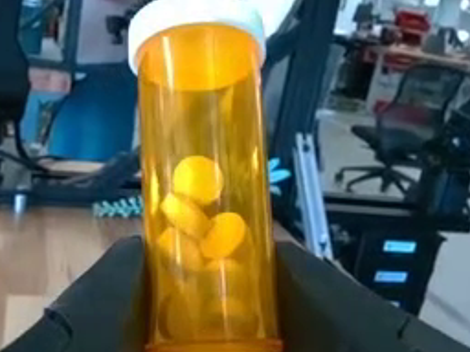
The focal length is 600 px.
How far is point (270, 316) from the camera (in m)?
0.09
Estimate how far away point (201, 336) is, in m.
0.09
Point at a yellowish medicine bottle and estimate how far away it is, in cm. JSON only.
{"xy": [193, 33], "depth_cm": 10.6}
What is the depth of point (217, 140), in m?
0.10
